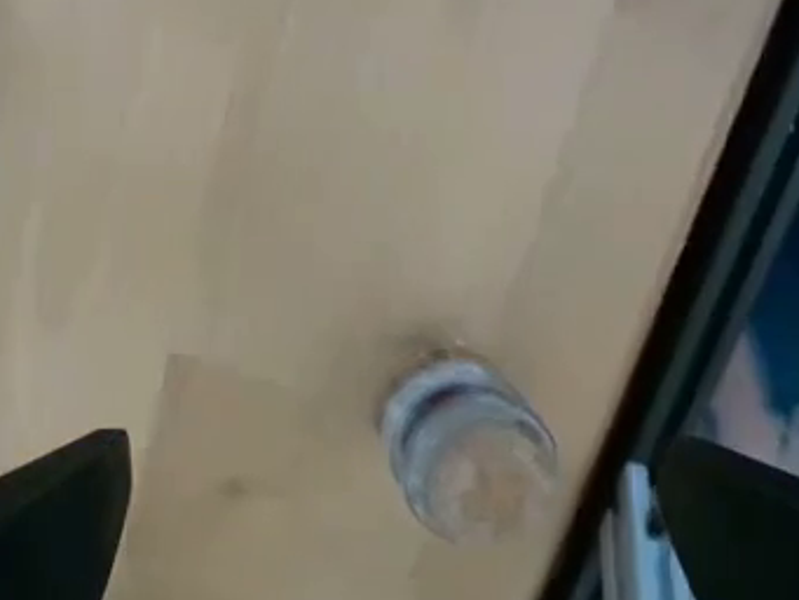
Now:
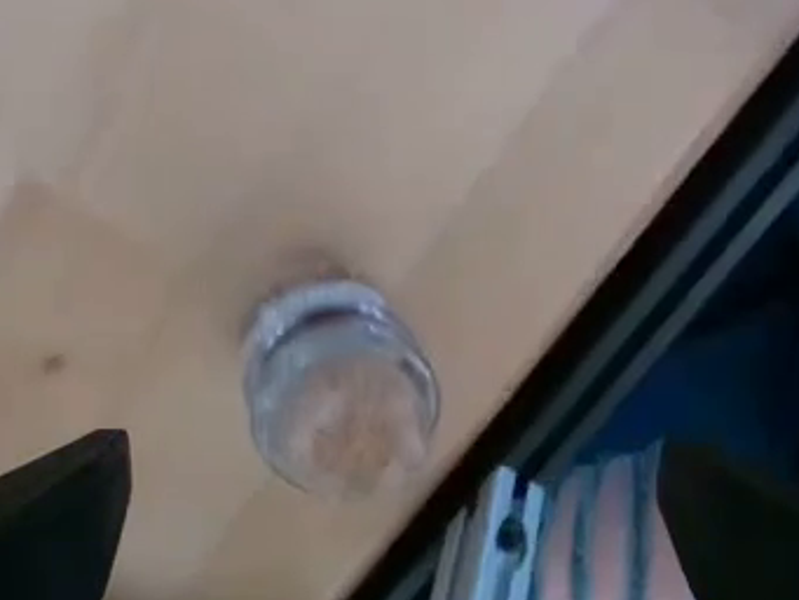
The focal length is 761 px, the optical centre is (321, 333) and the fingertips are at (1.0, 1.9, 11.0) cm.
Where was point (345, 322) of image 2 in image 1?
[456, 400]
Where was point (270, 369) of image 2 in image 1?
[409, 452]
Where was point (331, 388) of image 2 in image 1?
[462, 456]
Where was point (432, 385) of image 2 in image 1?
[544, 432]
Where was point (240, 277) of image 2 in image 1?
[361, 382]
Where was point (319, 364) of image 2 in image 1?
[447, 440]
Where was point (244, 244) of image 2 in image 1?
[356, 353]
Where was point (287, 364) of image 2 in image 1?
[421, 445]
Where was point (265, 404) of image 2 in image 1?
[413, 480]
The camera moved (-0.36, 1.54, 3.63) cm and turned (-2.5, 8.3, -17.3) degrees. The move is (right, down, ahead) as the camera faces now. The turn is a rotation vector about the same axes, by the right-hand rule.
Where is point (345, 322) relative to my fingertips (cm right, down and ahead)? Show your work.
Match in image 1: (456, 400)
Lens distortion: small
With the camera's turn undone = (456, 400) rotated by (2.5, -8.3, 17.3) degrees = (325, 387)
Disparity in y = 387 - 322 = 65 px
Pixels from centre = 387 - 333 = 54 px
Depth = (focal length * move down - pixels from centre * move ahead) / disparity = (761 * 1.54 - 54 * 3.63) / 65 = (1171.94 - 196.02) / 65 = 975.92 / 65 = 15.0 cm
Right of the camera = (x - centre x) * depth / focal length = (345 - 321) * 15.0 / 761 = 0.5 cm
Down from the camera = (y - centre y) * depth / focal length = (322 - 333) * 15.0 / 761 = -0.2 cm
Offset = (right, down, depth) - fingertips = (0.5, -0.2, 15.0) - (1.0, 1.9, 11.0) = (-0.5, -2.1, 4.0) cm
If I closed now, would that point be between the fingertips? no
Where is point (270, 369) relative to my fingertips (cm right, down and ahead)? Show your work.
Match in image 1: (409, 452)
Lens distortion: small
With the camera's turn undone = (409, 452) rotated by (2.5, -8.3, 17.3) degrees = (266, 422)
Disparity in y = 422 - 369 = 53 px
Pixels from centre = 422 - 333 = 89 px
Depth = (focal length * move down - pixels from centre * move ahead) / disparity = (761 * 1.54 - 89 * 3.63) / 53 = (1171.94 - 323.07) / 53 = 848.87 / 53 = 16.0 cm
Right of the camera = (x - centre x) * depth / focal length = (270 - 321) * 16.0 / 761 = -1.1 cm
Down from the camera = (y - centre y) * depth / focal length = (369 - 333) * 16.0 / 761 = 0.8 cm
Offset = (right, down, depth) - fingertips = (-1.1, 0.8, 16.0) - (1.0, 1.9, 11.0) = (-2.1, -1.1, 5.0) cm
If I closed now, would that point be between the fingertips? no
